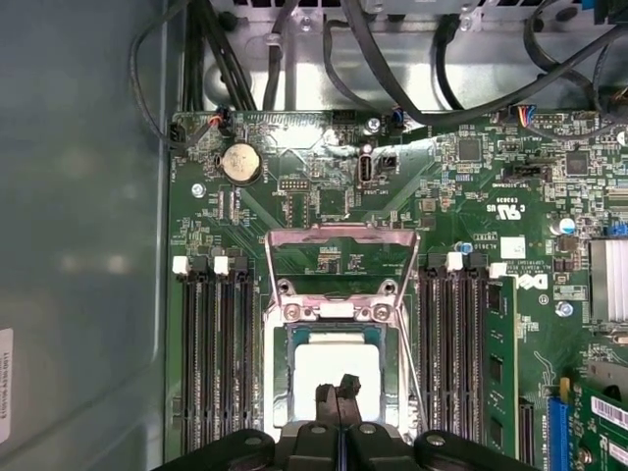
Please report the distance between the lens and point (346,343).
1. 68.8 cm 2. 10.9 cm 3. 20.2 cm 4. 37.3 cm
3
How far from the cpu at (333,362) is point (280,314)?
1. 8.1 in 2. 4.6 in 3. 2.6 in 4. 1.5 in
4
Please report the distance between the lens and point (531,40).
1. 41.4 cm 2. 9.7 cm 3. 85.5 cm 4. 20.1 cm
4
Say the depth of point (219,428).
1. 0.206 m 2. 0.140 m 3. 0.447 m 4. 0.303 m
1
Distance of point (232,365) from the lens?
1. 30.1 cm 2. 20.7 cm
2
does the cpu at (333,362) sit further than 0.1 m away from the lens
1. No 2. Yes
2
